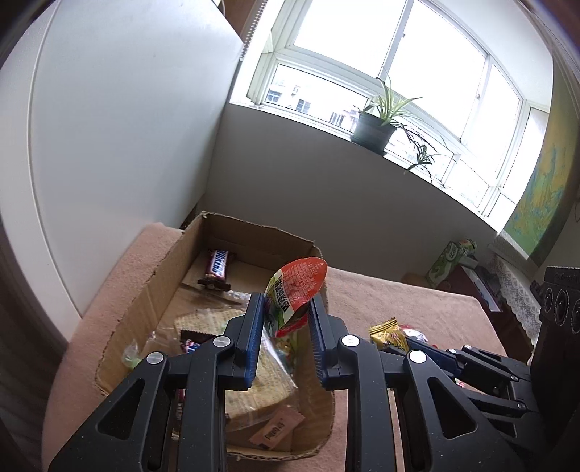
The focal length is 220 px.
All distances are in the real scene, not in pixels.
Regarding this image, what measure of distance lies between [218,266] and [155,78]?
0.844ft

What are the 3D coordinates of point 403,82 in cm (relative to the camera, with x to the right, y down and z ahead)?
(82.1, -110.1, 109.8)

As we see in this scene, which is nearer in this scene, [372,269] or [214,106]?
[214,106]

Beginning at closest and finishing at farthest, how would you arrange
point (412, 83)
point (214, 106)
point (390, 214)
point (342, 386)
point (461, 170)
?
point (342, 386)
point (214, 106)
point (390, 214)
point (412, 83)
point (461, 170)

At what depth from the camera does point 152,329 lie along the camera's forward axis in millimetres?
180

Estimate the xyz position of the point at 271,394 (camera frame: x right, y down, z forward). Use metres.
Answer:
(-0.011, 0.119, 0.143)

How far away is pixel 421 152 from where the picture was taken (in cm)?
52.3

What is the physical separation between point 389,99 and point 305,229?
56.6cm

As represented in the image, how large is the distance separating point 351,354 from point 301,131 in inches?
26.55

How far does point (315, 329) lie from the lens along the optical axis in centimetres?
8.6

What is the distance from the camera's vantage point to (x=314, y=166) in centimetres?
69.1

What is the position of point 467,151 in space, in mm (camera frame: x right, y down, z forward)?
(1528, -750, 1293)

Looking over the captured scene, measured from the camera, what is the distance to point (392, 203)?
77.1 centimetres

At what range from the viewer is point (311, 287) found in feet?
0.334

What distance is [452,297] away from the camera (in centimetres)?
43.4

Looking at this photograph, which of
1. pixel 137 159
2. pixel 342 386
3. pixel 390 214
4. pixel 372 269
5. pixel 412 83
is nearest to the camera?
pixel 342 386

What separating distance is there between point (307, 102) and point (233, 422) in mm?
1519

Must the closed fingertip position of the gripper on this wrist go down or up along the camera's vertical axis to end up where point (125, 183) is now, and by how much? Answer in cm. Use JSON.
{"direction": "up", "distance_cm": 10.8}

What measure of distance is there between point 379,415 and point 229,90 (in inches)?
28.92

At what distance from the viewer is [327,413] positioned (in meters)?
0.126

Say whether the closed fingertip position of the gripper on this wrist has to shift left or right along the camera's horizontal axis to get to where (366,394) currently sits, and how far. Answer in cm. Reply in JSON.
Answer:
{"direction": "right", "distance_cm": 2.4}

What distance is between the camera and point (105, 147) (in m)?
0.156

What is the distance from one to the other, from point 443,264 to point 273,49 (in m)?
1.491

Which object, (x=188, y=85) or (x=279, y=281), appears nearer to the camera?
(x=279, y=281)

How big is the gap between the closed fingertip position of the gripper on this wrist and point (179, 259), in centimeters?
15.6

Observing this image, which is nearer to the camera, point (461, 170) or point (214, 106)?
point (214, 106)

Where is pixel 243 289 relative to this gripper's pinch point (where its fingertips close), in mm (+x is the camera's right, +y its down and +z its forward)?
(-53, 27, 141)
